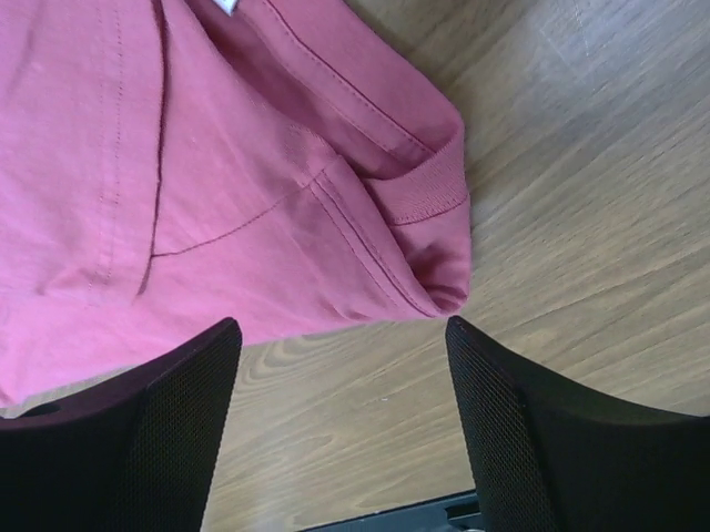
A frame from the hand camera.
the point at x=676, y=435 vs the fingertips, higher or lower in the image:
Lower.
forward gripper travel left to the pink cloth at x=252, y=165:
53 mm.
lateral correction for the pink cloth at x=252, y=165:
Left by 33 mm.
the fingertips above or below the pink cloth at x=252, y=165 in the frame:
Below.
